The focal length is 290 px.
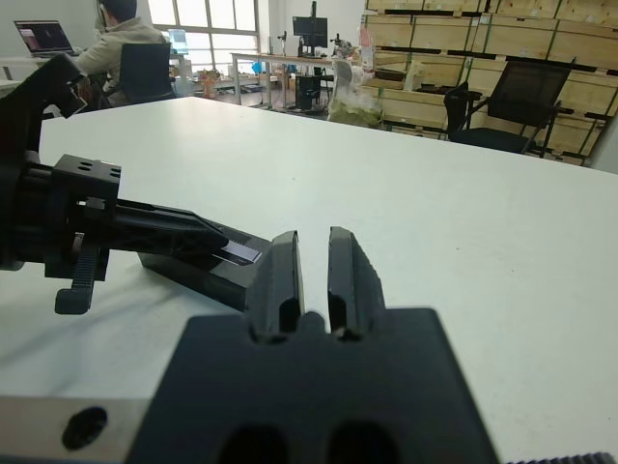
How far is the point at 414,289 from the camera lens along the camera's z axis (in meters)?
0.23

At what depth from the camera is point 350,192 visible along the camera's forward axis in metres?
0.37

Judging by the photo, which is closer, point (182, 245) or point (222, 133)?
point (182, 245)

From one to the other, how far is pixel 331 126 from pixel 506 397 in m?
0.66

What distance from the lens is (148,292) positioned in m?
0.21

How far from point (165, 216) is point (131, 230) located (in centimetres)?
2.4

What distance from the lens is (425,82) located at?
2506 millimetres

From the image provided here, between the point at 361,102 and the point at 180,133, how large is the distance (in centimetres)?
218.4

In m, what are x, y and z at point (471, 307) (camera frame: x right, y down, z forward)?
(0.114, 0.045, 0.213)

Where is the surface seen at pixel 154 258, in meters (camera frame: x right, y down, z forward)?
(-0.129, 0.008, 0.223)

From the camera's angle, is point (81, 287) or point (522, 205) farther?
point (522, 205)

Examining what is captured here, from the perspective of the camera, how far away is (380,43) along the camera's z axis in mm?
2594

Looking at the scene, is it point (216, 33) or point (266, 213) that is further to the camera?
point (216, 33)

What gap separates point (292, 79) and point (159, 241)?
171.23 inches

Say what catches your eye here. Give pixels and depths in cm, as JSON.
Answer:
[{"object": "person", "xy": [121, 38], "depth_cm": 155.0}]

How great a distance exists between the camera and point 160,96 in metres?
1.81

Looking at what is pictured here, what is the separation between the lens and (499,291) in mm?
230

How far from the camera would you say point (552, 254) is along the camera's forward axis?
10.89 inches
